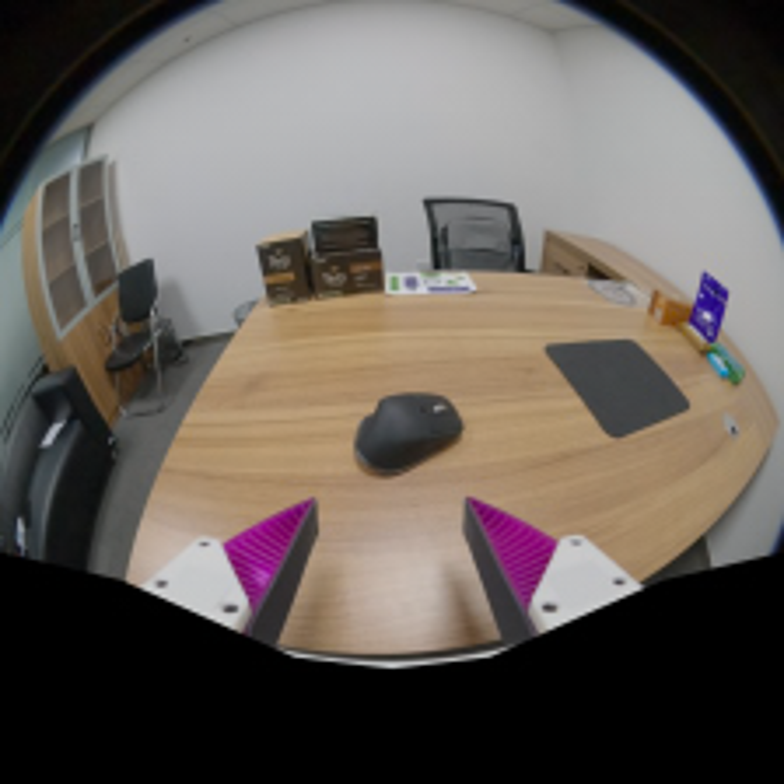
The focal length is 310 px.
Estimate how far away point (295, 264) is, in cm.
56.5
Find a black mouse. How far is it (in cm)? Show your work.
Location: (404, 432)
Edges: (386, 401), (423, 457)
Span in the image = sqrt((423 - 386)^2 + (457 - 401)^2) = 67 px
Real span ≈ 6.6 cm
Distance from the camera = focal length * real span / span in the image = 310 * 6.6 / 67 = 30.5 cm
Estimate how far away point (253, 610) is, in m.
0.06
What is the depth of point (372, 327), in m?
0.52
